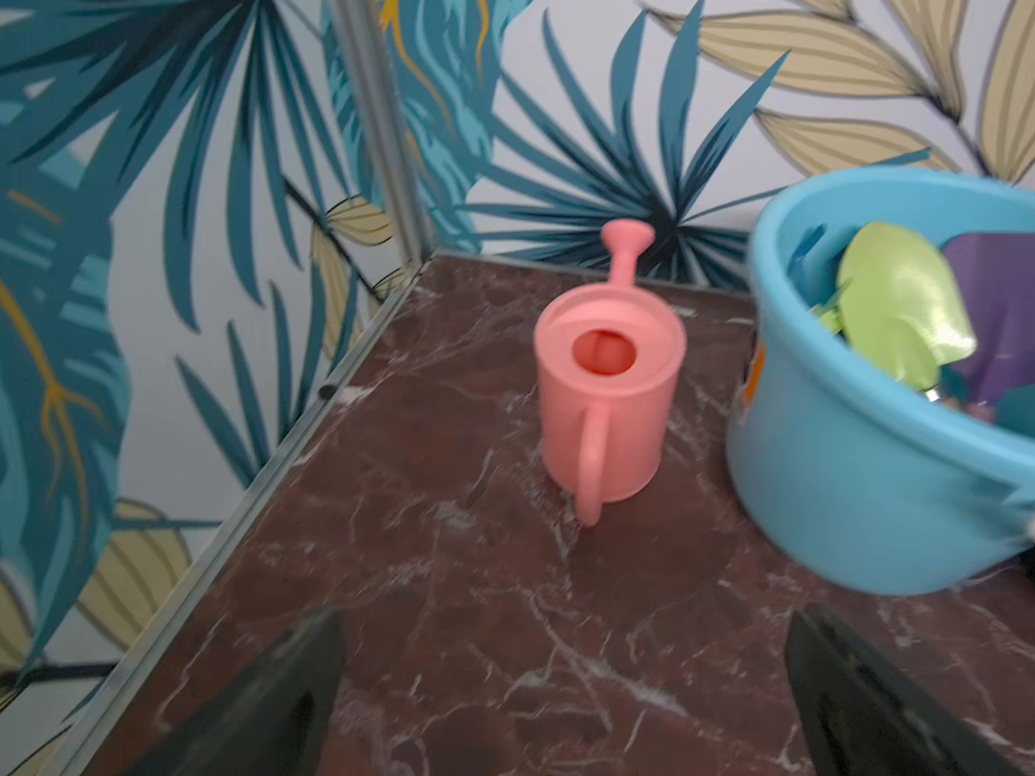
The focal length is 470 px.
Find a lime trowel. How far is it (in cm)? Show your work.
Pixel: (901, 313)
Edge pixels: (841, 261), (972, 353)
Apparent span = sqrt((972 - 841)^2 + (353 - 261)^2) = 160 px
Real span: about 9.4 cm
Depth = focal length * real span / apparent span = 470 * 9.4 / 160 = 27.6 cm
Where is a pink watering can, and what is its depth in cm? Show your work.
Pixel: (609, 384)
Edge pixels: (538, 377), (680, 367)
Apparent span = sqrt((680 - 538)^2 + (377 - 367)^2) = 142 px
Real span: about 8.4 cm
Depth = focal length * real span / apparent span = 470 * 8.4 / 142 = 27.8 cm
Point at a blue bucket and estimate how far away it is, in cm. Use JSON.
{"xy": [874, 493], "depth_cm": 22.2}
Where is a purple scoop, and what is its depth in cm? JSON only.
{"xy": [1023, 306], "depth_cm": 28.5}
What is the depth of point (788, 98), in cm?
40.8
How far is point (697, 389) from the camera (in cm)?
41.8
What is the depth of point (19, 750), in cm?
27.2
